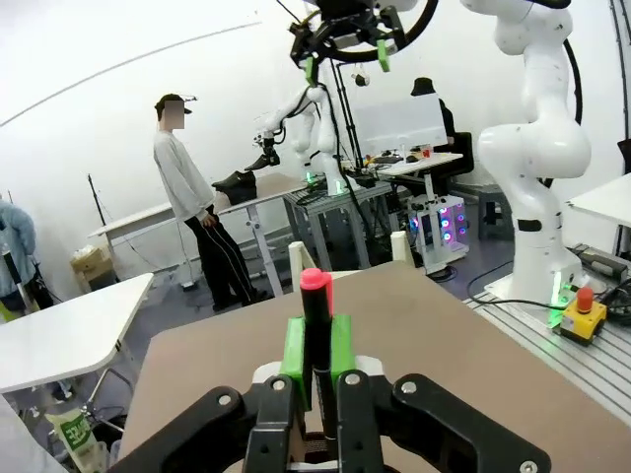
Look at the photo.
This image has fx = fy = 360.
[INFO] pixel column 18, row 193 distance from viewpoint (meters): 3.24
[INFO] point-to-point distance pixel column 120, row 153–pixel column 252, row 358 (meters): 3.85
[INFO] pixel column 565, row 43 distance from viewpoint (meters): 0.62
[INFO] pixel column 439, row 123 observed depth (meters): 2.28
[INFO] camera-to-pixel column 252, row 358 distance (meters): 0.58
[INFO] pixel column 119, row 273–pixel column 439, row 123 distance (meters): 3.62
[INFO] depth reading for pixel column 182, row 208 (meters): 2.30
